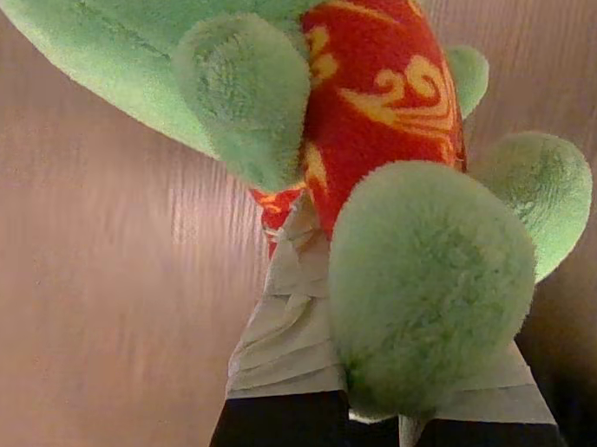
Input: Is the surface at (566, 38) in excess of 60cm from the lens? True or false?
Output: False.
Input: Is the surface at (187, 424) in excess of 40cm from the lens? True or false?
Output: True.
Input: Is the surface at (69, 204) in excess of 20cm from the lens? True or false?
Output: True.
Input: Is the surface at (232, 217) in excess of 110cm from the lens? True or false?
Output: False.
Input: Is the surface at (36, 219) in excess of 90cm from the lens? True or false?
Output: False.
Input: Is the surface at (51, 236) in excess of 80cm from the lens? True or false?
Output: False.
